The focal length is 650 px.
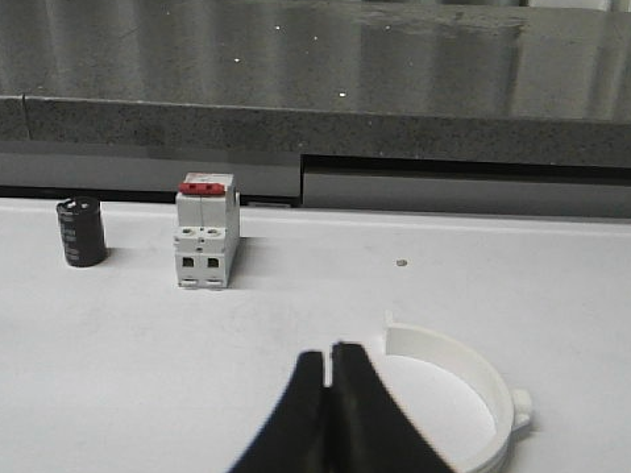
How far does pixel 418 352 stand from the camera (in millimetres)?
408

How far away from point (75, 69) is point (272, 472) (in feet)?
2.018

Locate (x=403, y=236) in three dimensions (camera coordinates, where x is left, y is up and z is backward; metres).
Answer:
(-0.076, 0.000, -0.555)

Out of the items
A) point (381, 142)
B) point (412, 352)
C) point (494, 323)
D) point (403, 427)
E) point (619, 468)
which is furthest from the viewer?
point (381, 142)

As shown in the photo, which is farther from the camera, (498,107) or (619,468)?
(498,107)

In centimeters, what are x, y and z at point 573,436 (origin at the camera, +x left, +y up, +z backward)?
(-14.0, -10.9, -35.6)

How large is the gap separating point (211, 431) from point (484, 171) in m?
0.354

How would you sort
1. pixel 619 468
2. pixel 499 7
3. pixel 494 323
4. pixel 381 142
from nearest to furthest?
pixel 619 468
pixel 494 323
pixel 381 142
pixel 499 7

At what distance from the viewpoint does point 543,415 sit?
0.370m

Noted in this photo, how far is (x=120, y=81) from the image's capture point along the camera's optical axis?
592 mm

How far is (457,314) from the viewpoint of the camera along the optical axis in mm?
455

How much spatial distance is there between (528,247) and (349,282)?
6.52 inches

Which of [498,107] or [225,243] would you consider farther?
[498,107]

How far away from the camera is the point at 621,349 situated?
42.5 cm

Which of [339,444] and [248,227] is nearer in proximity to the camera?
[339,444]

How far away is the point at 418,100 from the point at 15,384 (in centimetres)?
38.1

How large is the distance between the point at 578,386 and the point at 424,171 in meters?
0.250

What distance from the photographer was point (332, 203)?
0.597 m

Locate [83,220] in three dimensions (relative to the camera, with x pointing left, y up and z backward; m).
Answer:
(0.171, 0.012, -0.482)

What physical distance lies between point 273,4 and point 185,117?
51.3 centimetres

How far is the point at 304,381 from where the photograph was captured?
0.099 metres

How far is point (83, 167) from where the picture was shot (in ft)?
1.899

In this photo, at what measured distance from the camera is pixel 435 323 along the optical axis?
445mm
